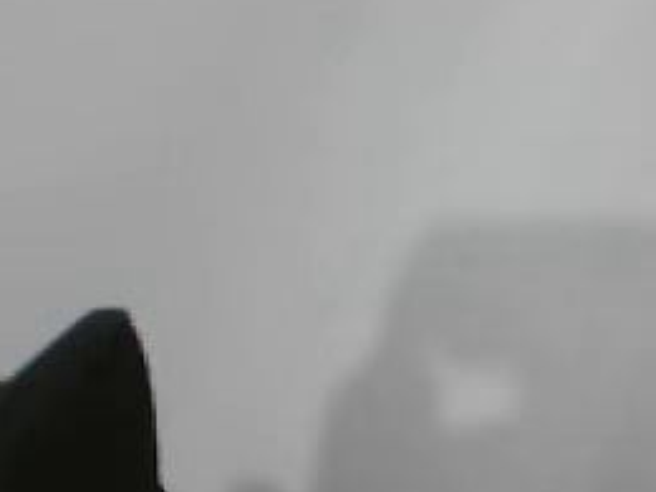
**Question:** How far does pixel column 256, row 44 lie from the point of view of this shot?
**Answer:** Approximately 29.0 centimeters.

**Question:** Report the depth value at pixel column 500, row 450.
**Answer:** Approximately 25.2 centimeters.

**Question:** Could you estimate how far pixel column 541, row 218 is from the camera?
**Answer:** Approximately 26.6 centimeters.

**Question:** How far back from the lens is pixel column 392, row 480?
**Answer:** Approximately 25.4 centimeters.

**Question:** What is the distance between the camera and pixel column 117, row 246?
**Answer:** Approximately 27.9 centimeters.

**Question:** Could you estimate how far pixel column 1, row 190 is from the camera?
**Answer:** Approximately 28.8 centimeters.

**Question:** Tell me the distance from the camera to pixel column 182, row 246.
**Answer:** Approximately 27.7 centimeters.

